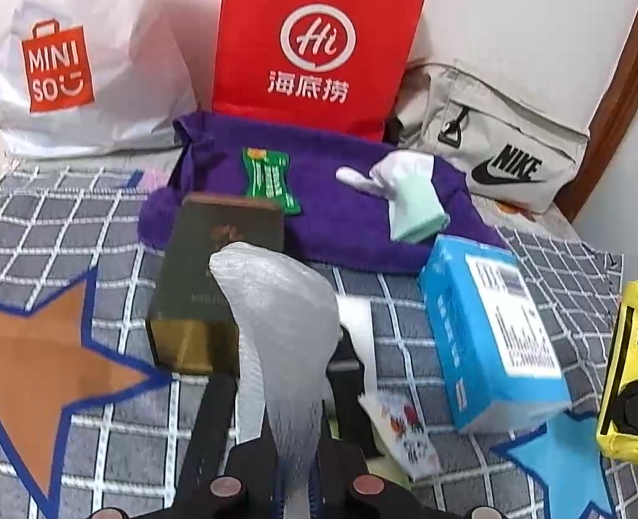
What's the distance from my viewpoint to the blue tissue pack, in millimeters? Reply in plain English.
253 mm from the camera.
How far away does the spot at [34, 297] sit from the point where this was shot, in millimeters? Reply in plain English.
Around 241 mm.
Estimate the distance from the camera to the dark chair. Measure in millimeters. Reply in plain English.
There isn't a dark chair in this view.
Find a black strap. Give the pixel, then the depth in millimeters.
[205, 436], 206 mm
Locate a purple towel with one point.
[348, 218]
